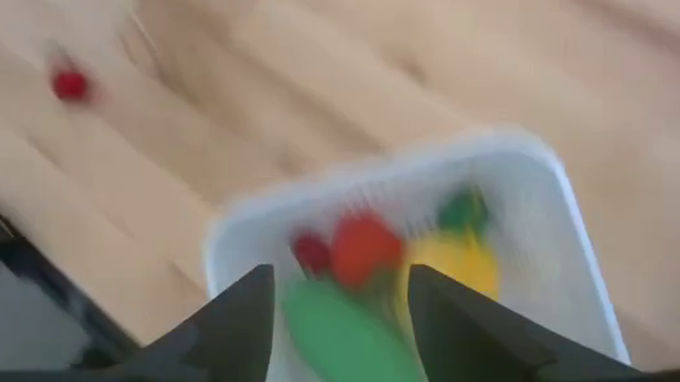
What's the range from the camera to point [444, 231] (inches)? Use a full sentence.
Point [444, 231] lies at roughly 8.4 in from the camera.
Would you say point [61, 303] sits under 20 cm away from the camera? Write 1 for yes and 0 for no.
0
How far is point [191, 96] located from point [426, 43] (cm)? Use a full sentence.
Point [191, 96] and point [426, 43] sit about 15.8 cm from each other.
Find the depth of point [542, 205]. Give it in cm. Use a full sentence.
The camera sees point [542, 205] at a depth of 17.0 cm.
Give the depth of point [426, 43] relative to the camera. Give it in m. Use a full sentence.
Point [426, 43] sits 0.264 m from the camera.
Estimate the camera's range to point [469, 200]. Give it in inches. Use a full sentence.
The depth of point [469, 200] is 8.5 in.
